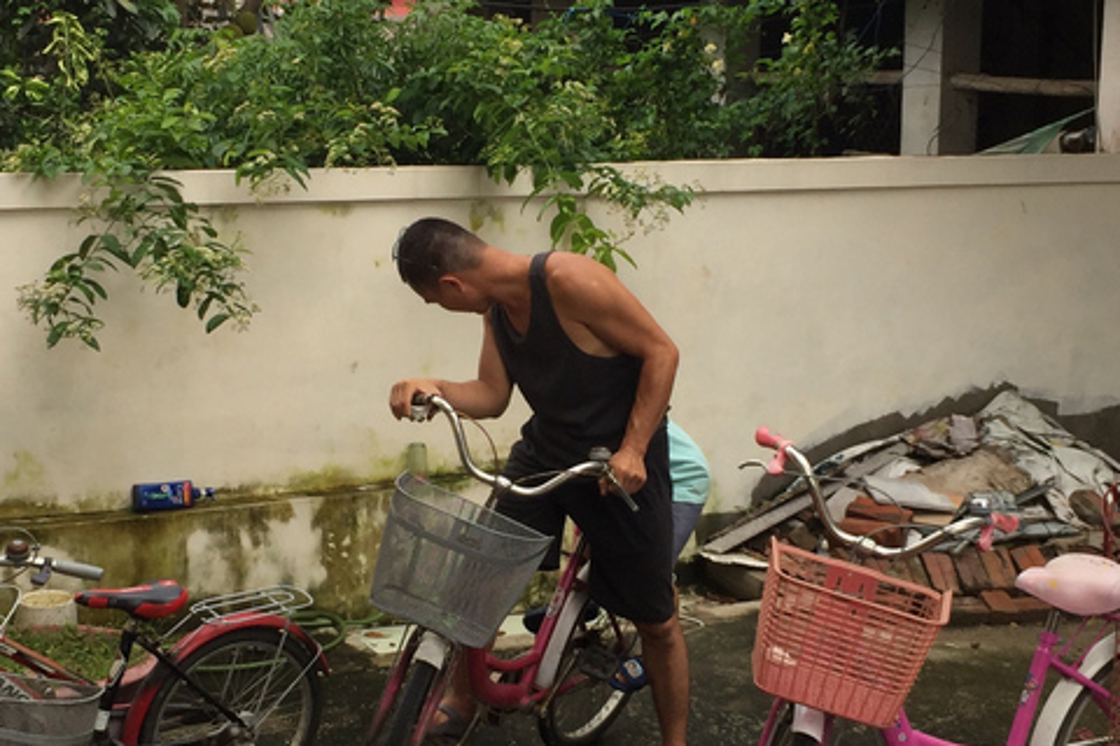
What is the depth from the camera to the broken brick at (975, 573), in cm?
655.1
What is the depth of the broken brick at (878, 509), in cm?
674.2
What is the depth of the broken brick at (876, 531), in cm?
664.5
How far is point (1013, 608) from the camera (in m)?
6.434
